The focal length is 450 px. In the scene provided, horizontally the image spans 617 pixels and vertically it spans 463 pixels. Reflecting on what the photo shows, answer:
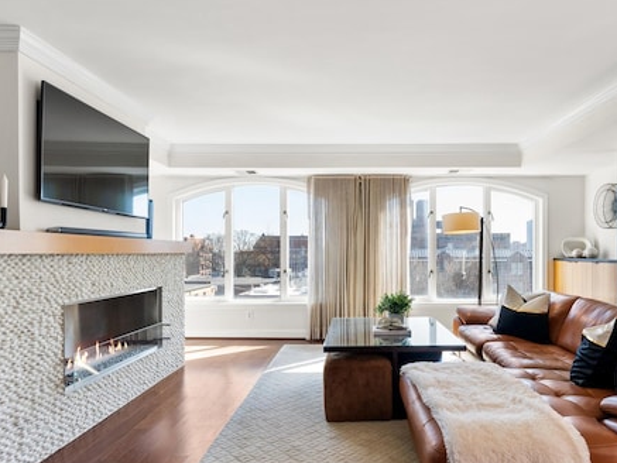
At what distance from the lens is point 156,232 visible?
678 cm

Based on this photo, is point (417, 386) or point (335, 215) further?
point (335, 215)

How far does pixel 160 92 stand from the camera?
4.01 m

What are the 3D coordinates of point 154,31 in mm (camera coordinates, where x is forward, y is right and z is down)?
(2945, -920, -1210)

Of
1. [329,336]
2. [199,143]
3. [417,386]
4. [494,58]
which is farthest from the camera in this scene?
[199,143]

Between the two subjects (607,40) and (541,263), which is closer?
(607,40)

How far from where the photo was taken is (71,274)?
3.19m

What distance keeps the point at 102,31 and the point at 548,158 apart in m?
4.46

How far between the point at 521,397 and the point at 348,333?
1805 millimetres

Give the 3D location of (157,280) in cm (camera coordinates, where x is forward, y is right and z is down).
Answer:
(448, -143, 48)

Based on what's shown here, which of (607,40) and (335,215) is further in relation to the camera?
(335,215)

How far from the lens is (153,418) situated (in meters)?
3.45

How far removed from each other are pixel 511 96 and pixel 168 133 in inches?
144

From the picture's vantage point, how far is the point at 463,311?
189 inches

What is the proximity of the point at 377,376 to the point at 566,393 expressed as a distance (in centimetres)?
124

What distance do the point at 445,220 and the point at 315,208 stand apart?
1.83 metres

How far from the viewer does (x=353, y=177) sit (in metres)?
6.23

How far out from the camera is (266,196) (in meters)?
6.74

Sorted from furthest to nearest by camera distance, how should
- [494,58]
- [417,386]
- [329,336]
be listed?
[329,336], [494,58], [417,386]

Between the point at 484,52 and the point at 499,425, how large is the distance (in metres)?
2.37

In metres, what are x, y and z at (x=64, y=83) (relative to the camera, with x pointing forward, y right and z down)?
(3.46, -1.70, -1.03)

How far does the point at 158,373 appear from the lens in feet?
14.4

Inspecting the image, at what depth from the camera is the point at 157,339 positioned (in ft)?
14.7
